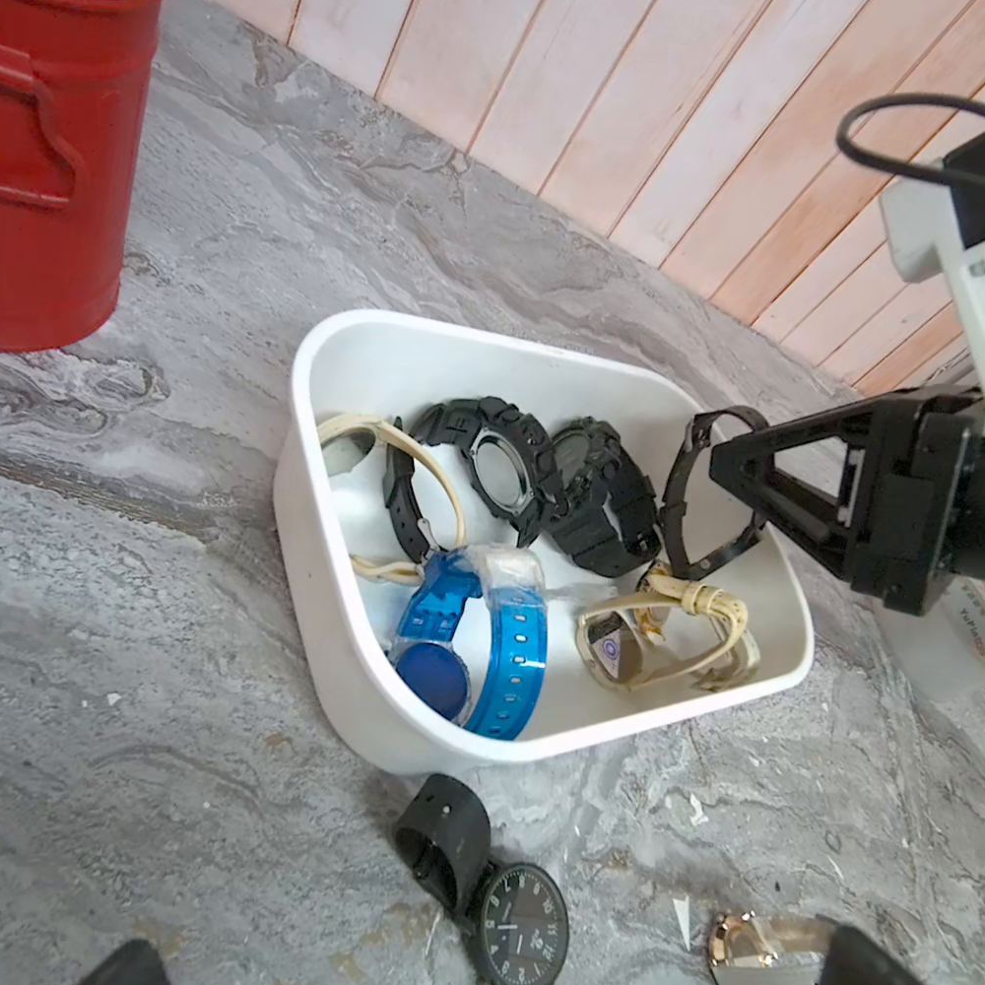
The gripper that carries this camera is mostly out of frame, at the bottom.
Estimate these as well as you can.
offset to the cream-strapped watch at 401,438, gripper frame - left by 3.6 centimetres, then up by 1.9 centimetres, then forward by 19.6 centimetres
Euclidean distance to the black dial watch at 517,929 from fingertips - 14.8 centimetres
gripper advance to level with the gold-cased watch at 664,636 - 20.9 centimetres
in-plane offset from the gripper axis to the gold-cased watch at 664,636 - right by 8.1 centimetres, then down by 7.5 centimetres
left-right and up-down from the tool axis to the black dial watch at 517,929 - right by 0.8 centimetres, then down by 11.5 centimetres
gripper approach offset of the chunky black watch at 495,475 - 23.3 centimetres
